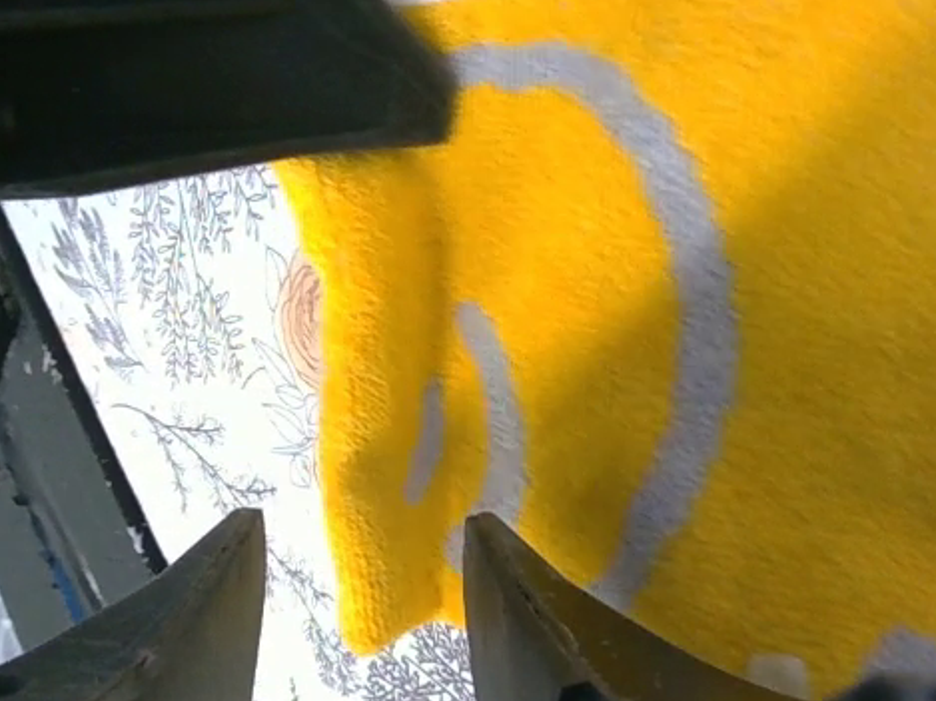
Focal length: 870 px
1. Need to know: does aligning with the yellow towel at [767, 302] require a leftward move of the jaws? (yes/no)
no
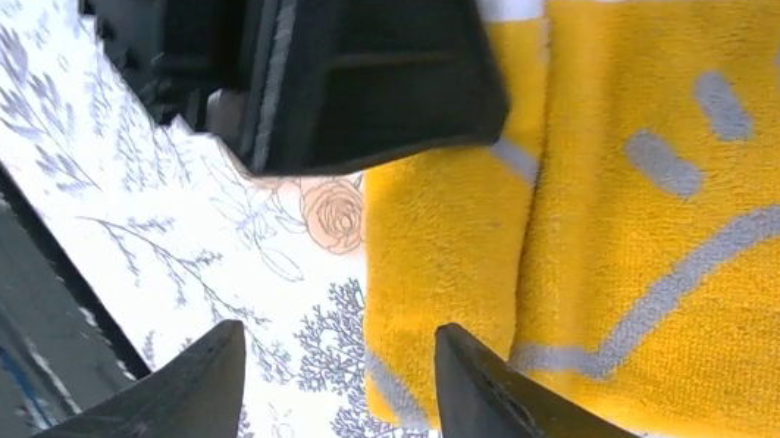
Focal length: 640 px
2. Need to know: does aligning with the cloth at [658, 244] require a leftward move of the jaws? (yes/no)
no
